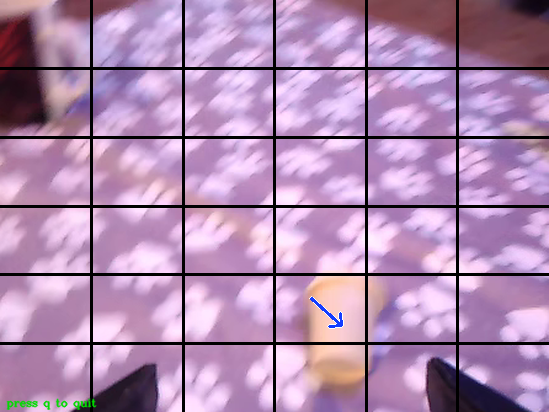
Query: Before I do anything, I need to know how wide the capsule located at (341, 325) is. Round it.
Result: approx. 1in
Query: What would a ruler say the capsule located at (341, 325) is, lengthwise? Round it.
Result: approx. 2in
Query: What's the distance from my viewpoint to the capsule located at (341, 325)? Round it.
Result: approx. 10in
